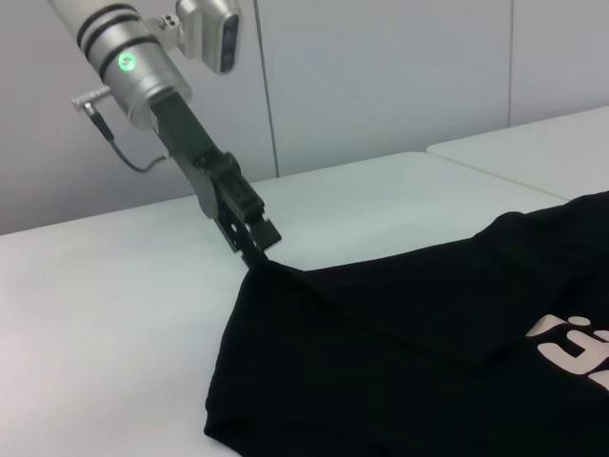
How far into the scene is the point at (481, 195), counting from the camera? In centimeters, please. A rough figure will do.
63 cm
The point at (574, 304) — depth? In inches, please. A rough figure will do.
16 in
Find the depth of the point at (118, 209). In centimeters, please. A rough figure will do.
77 cm
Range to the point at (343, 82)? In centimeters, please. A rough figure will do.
82 cm
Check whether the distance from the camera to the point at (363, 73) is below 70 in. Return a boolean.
true
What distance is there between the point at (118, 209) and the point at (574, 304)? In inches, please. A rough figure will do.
23 in
